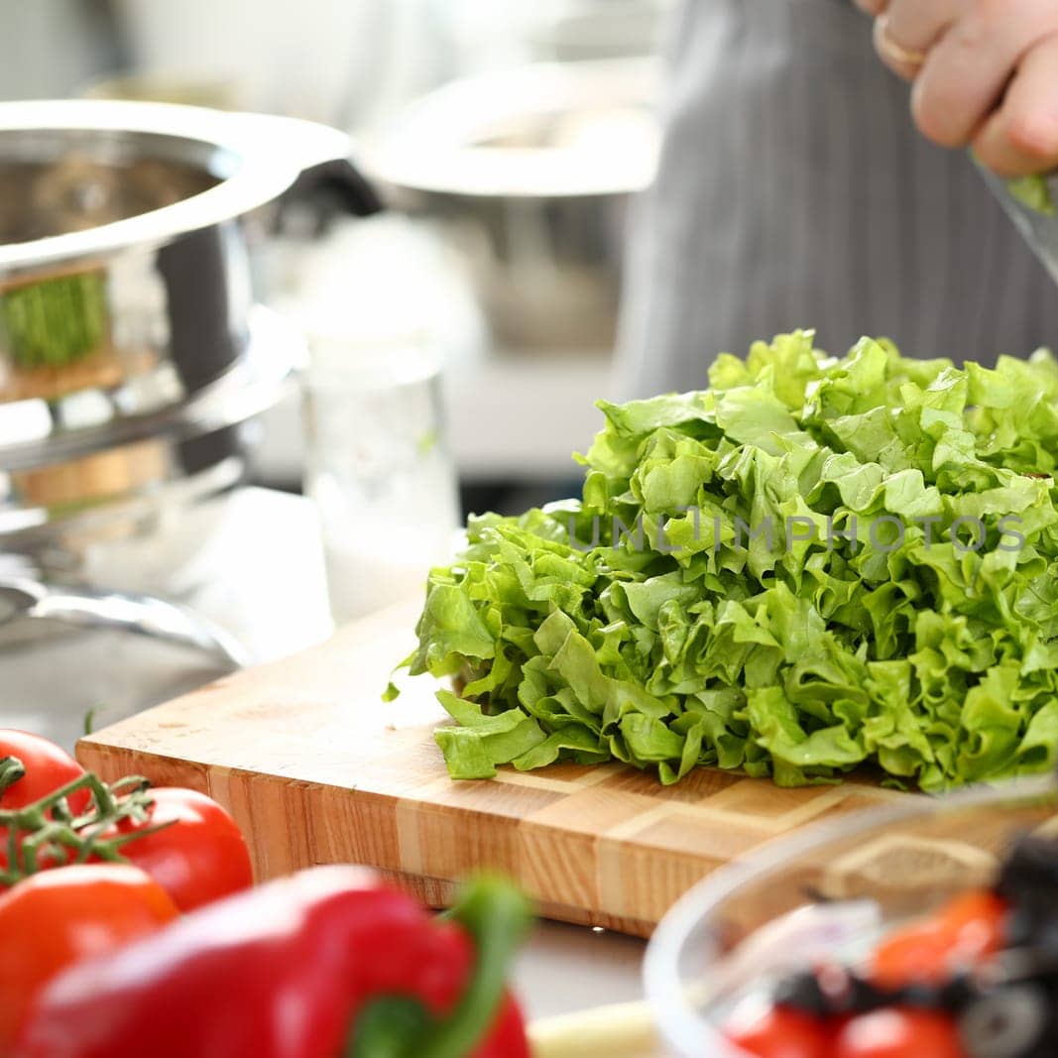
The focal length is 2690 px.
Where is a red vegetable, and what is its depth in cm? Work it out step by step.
Pixel: (189, 848)
Opposite edges: (129, 819), (243, 888)
Apparent span = √((243 - 129)² + (888 - 819)²) = 133 px
Real span ≈ 3.2 cm
Distance = focal length · real span / apparent span = 2690 · 3.2 / 133 = 64.7 cm
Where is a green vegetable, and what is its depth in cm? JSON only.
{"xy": [878, 586], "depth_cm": 74.4}
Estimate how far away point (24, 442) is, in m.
0.81
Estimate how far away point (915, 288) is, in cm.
107.8
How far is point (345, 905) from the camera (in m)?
0.51
